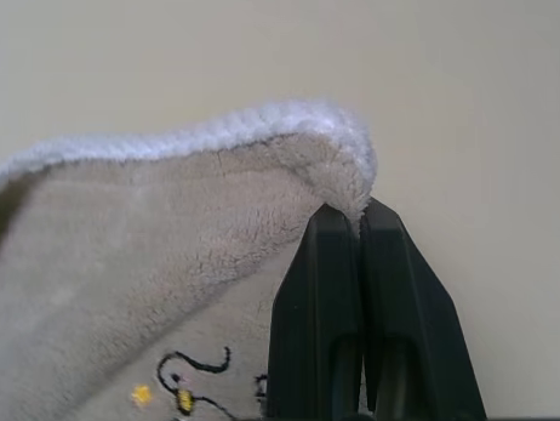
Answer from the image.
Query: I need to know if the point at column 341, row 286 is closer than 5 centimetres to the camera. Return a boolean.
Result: False
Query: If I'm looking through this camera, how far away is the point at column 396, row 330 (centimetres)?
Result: 8.1
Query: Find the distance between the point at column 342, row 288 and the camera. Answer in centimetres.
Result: 9.0
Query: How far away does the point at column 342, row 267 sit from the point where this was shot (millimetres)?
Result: 95
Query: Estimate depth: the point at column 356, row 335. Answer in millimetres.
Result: 82
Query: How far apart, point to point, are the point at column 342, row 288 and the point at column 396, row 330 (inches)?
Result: 0.5
